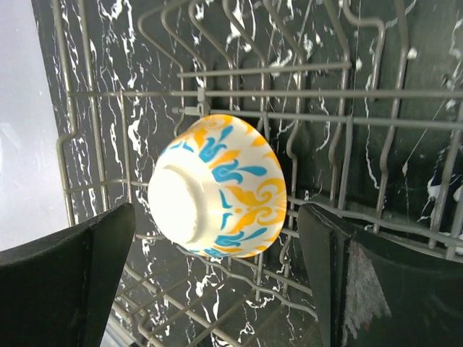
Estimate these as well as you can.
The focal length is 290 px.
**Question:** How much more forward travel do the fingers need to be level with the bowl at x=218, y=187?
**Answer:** ~0.028 meters.

